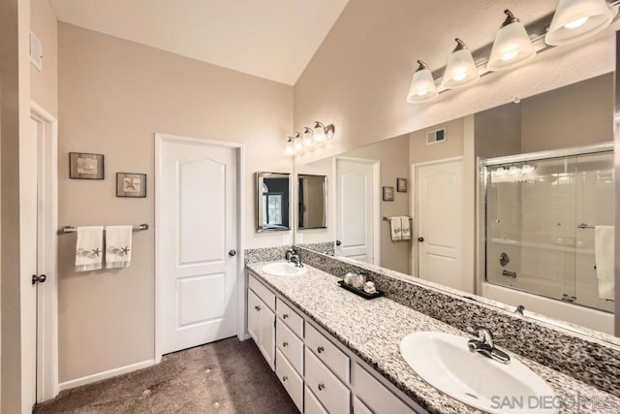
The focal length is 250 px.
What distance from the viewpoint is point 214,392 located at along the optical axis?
190 cm

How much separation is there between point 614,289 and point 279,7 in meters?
2.57

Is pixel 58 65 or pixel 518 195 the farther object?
pixel 58 65

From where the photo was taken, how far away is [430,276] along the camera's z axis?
1.45 meters

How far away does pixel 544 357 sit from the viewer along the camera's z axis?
37.1 inches

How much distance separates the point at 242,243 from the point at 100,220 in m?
1.21

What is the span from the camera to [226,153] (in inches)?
103

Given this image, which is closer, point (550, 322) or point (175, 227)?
point (550, 322)

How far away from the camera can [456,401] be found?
30.7 inches

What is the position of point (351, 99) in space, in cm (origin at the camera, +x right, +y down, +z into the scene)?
(35, -90, 206)

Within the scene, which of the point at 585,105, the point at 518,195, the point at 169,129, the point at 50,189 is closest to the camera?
the point at 585,105

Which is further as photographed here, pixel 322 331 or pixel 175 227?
pixel 175 227

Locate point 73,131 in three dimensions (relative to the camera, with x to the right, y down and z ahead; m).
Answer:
(-1.86, -0.59, 1.93)

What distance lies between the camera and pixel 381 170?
1.80 metres

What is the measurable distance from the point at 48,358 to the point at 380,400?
2.42 meters

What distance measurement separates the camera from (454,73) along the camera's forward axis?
1.21 metres

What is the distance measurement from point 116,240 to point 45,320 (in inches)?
27.5

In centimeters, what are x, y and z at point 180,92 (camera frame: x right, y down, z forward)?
(-123, -109, 233)

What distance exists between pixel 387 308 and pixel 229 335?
6.39 feet

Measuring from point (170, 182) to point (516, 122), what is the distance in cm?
261

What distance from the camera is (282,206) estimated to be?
9.23 ft

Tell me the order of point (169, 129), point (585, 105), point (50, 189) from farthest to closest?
point (169, 129) > point (50, 189) > point (585, 105)

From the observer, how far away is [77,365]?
196 cm
